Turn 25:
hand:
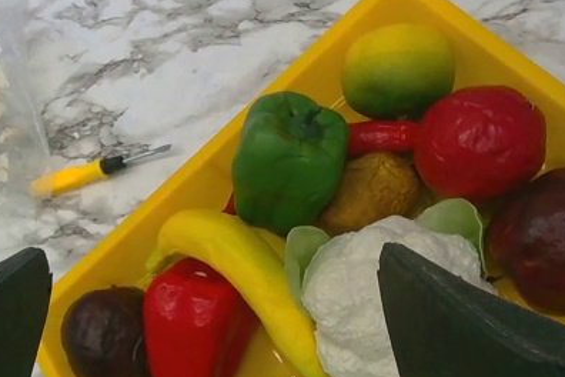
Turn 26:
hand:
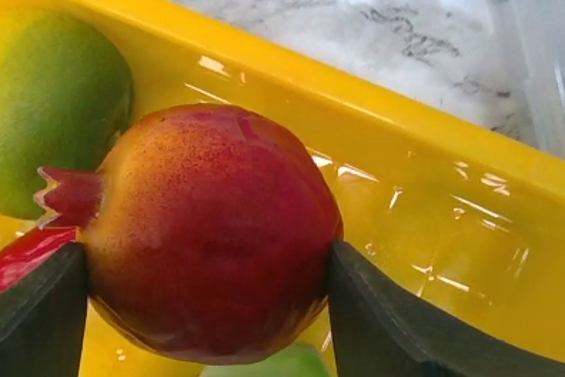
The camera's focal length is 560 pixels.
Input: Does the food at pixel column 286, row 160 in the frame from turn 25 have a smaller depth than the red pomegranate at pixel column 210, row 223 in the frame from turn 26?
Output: No.
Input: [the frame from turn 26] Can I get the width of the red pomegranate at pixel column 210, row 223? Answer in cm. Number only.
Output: 6.5
